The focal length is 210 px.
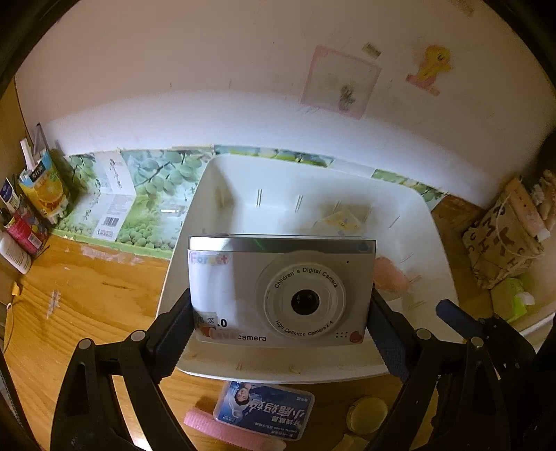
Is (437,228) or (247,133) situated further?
(437,228)

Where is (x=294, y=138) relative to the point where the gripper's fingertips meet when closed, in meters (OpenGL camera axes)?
(0.019, 0.145, -0.105)

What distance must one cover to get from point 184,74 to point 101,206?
277 mm

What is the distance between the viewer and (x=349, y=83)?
6.82 inches

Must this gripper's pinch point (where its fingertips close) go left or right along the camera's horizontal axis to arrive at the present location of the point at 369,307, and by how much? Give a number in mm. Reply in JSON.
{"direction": "right", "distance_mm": 45}

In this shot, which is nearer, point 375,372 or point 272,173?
point 375,372

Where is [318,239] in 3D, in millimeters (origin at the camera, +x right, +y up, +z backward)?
(17, -3, -90)

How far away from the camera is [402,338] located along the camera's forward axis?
0.07 m

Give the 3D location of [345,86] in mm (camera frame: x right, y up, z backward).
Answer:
(70, 152, -177)

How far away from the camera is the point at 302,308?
8.9 cm

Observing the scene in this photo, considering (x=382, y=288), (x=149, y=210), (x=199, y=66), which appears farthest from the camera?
(x=149, y=210)

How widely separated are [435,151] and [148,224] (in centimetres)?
43.3

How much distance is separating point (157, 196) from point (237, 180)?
0.14 meters

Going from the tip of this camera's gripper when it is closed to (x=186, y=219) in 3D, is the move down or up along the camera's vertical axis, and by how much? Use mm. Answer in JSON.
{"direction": "up", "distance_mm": 47}

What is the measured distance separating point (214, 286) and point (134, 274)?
0.22 meters

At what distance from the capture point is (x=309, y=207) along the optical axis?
32.1 cm

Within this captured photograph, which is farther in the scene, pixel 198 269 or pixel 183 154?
pixel 183 154

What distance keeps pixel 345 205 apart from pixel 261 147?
0.505 ft

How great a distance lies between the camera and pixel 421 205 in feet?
0.88

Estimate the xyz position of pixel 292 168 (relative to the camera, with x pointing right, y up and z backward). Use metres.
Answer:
(0.019, 0.082, -0.266)

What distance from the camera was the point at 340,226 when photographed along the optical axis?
0.29 metres

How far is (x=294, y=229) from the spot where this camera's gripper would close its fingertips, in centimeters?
18.5

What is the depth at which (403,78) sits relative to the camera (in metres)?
0.15

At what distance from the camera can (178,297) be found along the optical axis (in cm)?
17.4

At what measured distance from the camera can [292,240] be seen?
0.09 m

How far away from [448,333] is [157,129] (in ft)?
1.44

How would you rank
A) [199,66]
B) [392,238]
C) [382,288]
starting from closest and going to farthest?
1. [199,66]
2. [382,288]
3. [392,238]
